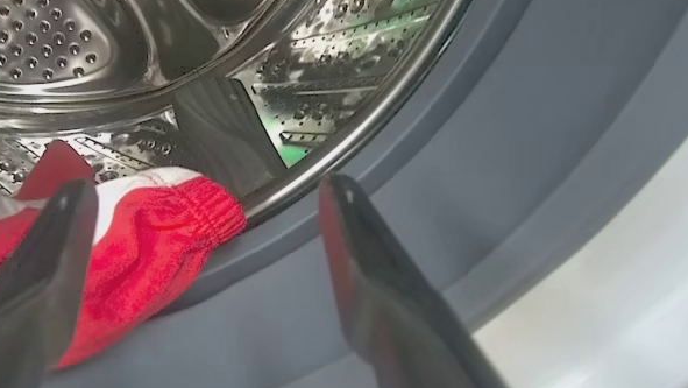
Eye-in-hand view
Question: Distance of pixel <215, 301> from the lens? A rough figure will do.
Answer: Approximately 19 cm

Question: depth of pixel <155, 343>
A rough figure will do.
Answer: Approximately 18 cm

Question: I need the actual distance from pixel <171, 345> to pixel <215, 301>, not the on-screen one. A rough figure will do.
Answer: Approximately 2 cm

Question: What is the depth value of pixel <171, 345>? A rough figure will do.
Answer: Approximately 18 cm

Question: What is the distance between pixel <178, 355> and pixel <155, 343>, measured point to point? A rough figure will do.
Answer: Approximately 1 cm

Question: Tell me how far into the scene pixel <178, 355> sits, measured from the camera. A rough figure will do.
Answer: Approximately 18 cm

